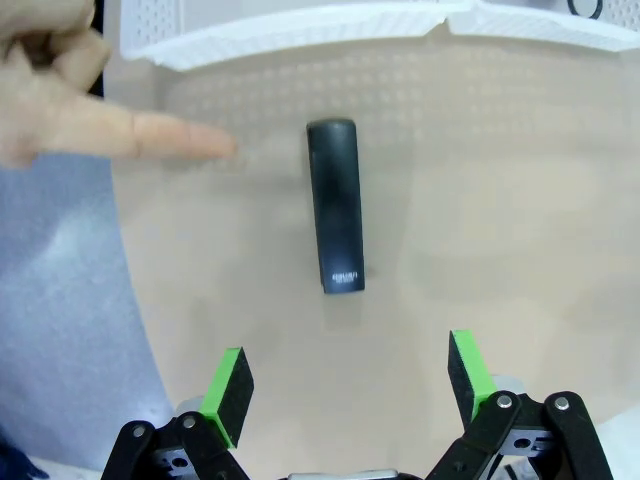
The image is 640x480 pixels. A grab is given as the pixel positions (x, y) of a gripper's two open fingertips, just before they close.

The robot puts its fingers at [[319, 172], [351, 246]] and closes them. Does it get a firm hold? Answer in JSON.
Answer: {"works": false, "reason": "too_narrow"}

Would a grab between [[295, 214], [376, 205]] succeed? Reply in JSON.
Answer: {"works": true}

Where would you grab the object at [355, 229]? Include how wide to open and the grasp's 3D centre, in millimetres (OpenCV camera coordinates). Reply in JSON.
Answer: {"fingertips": [[298, 215], [373, 207]], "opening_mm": 50, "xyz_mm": [9, -23, 238]}

